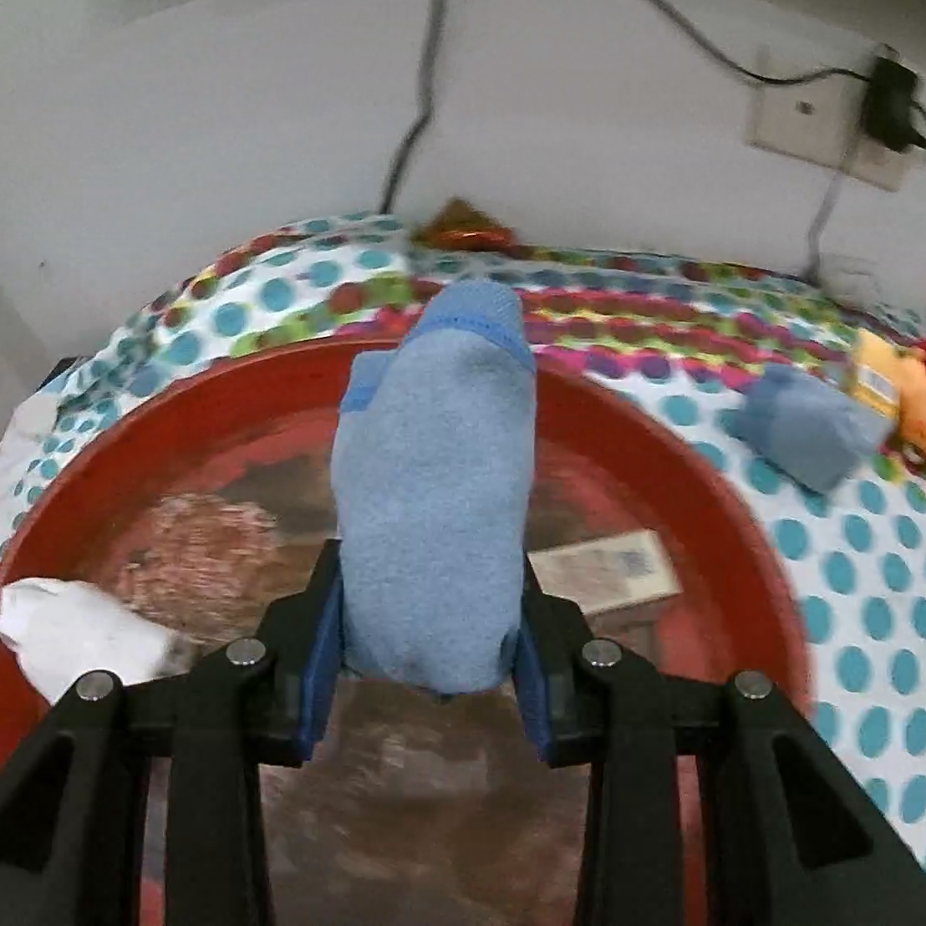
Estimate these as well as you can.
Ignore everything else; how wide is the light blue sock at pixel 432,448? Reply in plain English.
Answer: The light blue sock at pixel 432,448: about 4.0 cm.
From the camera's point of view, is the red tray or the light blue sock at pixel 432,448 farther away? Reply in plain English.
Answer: I think the red tray.
